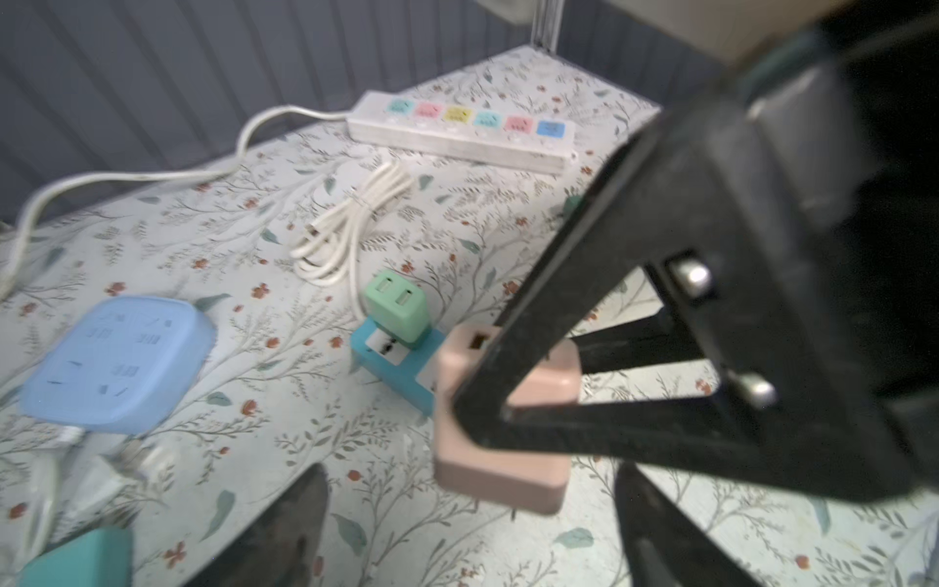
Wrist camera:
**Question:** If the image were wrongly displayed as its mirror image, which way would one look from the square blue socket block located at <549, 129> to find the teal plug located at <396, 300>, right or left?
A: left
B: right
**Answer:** B

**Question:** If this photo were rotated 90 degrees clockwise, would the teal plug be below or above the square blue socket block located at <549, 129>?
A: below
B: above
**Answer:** B

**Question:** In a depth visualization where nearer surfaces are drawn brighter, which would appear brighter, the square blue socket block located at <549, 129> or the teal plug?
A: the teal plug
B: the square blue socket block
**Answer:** A

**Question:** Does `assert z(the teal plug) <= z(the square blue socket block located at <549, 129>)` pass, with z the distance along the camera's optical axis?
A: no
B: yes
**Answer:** B

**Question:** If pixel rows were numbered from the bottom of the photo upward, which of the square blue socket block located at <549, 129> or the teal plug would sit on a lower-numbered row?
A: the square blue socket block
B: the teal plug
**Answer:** B

